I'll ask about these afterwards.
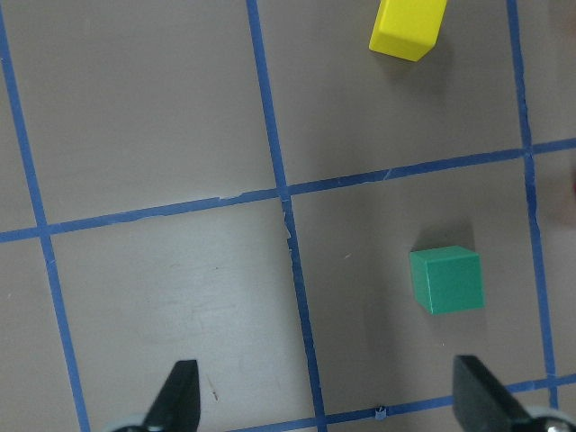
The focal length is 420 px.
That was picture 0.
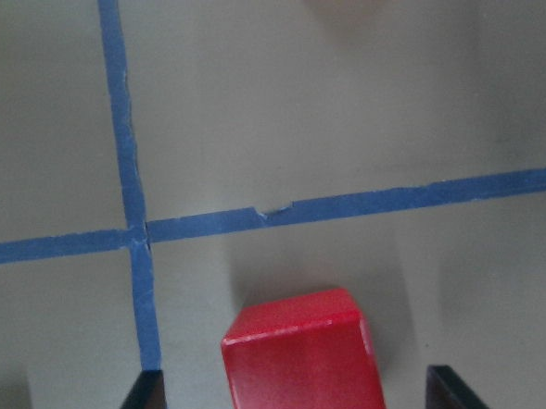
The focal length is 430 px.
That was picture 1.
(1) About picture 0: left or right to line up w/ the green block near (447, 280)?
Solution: Right.
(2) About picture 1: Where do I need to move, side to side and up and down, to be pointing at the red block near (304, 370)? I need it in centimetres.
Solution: 0.3 cm to the right and 1.1 cm up to line up with the red block near (304, 370).
